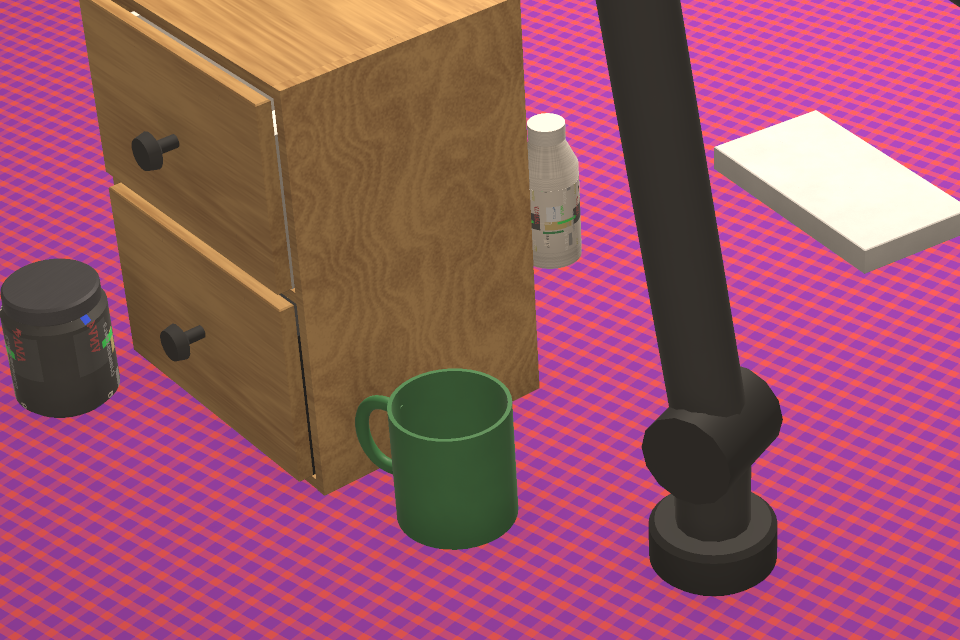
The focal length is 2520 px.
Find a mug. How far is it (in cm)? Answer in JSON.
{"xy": [448, 473], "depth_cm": 169.8}
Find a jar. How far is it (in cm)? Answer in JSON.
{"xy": [59, 338], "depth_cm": 184.4}
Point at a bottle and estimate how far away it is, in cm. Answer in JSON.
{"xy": [553, 193], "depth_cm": 198.8}
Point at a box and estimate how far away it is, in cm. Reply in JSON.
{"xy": [840, 190], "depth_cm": 205.9}
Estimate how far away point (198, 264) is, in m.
1.786
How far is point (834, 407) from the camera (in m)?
1.849
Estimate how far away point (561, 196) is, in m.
1.991
